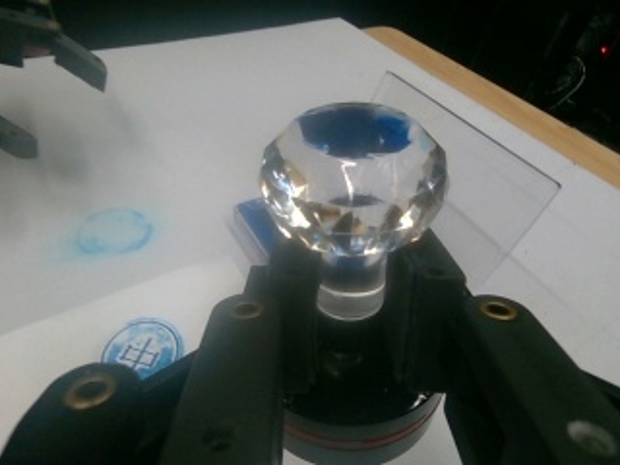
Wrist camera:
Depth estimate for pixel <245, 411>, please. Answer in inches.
2.0
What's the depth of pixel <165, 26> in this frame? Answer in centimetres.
57.3
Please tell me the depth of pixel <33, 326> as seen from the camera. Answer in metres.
0.231
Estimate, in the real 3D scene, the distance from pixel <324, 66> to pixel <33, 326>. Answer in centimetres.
40.1
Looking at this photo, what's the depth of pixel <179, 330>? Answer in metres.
0.236
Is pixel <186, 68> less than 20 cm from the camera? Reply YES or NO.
NO.
